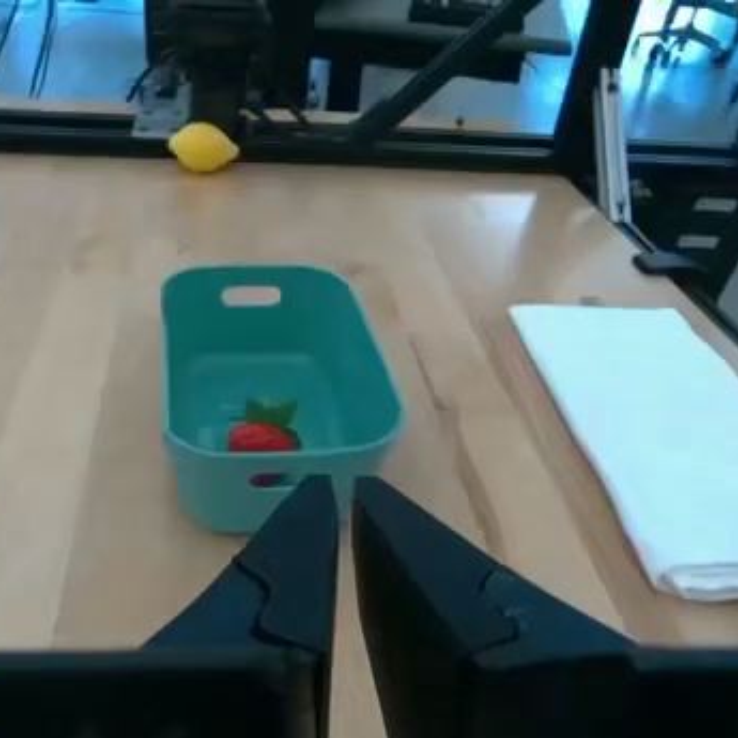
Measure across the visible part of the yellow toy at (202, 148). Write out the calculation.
Actual span ≈ 4.6 cm
Endpoints: (186, 127), (219, 168)
Span in pixels = √((219 - 186)² + (168 - 127)²) = 53 px
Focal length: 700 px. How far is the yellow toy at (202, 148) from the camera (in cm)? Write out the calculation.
Depth = focal length × actual span / span in pixels = 700 × 4.6 / 53 = 60.8 cm
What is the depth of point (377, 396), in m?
0.323
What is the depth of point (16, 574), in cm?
28.1
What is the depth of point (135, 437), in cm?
35.0
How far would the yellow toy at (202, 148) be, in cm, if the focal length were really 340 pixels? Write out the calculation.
Depth = focal length × actual span / span in pixels = 340 × 4.6 / 53 = 29.5 cm
